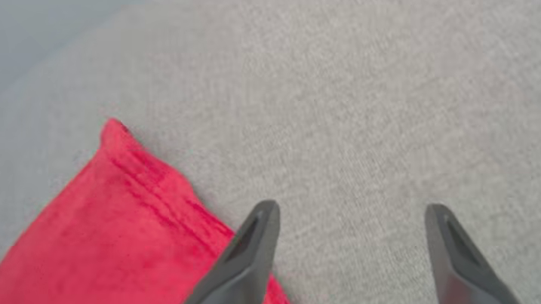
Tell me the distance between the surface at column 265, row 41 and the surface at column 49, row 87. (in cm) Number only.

22.2

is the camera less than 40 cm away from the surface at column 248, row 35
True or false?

True

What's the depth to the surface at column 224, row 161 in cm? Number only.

20.9

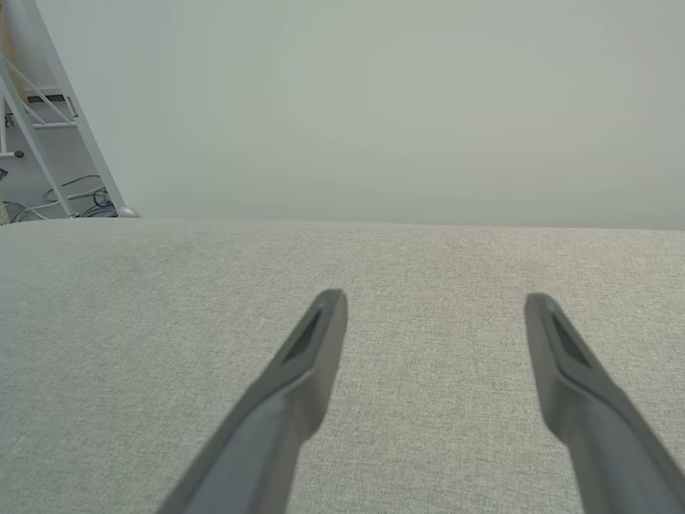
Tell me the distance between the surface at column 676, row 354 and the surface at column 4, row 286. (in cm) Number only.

61.8

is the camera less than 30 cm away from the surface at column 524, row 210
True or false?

False

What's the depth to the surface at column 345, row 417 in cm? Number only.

28.9

